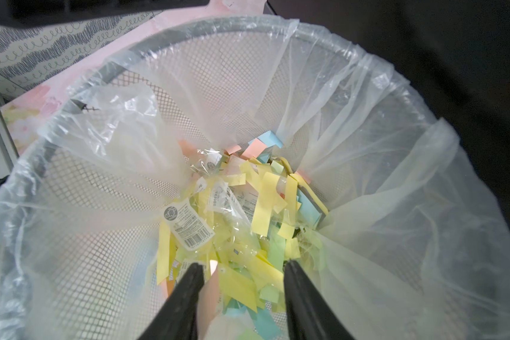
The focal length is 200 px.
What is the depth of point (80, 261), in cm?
12.3
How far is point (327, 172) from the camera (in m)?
0.19
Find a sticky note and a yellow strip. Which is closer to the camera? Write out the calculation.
Sticky note: pixel (237, 286), depth ≈ 19.5 cm
Yellow strip: pixel (265, 203), depth ≈ 23.6 cm
Compare the depths: 19.5 < 23.6
Closer to the camera: sticky note
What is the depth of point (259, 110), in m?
0.20
